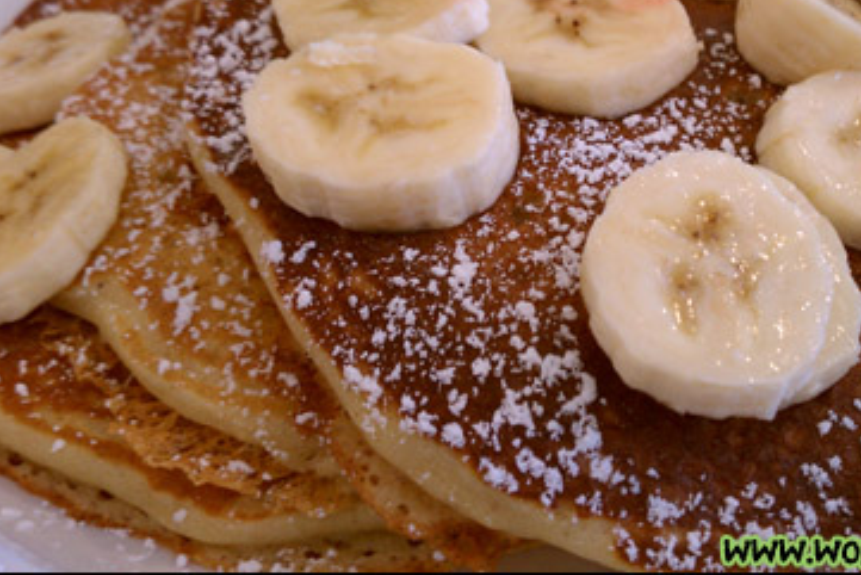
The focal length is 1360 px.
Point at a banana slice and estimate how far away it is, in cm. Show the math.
Location: (385, 132)
Opposite edges: (246, 122), (518, 141)
Apparent size = sqrt((518 - 246)**2 + (141 - 122)**2) = 273 px
Physical size ~ 3.8 cm
Depth = focal length * physical size / apparent size = 1360 * 3.8 / 273 = 18.9 cm
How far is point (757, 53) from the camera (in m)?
0.213
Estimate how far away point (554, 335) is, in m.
0.184
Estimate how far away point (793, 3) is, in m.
0.206
